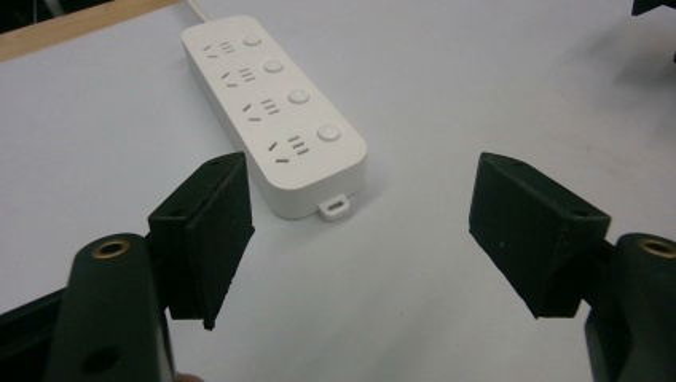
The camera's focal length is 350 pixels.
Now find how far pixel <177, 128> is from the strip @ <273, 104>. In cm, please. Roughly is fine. 9 cm or so.
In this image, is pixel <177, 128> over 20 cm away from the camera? Yes.
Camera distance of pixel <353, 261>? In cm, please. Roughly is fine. Its depth is about 21 cm.
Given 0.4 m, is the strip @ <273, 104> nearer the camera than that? Yes.
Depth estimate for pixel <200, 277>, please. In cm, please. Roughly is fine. The depth is 8 cm.
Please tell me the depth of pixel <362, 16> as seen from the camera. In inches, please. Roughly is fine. The depth is 15 in.
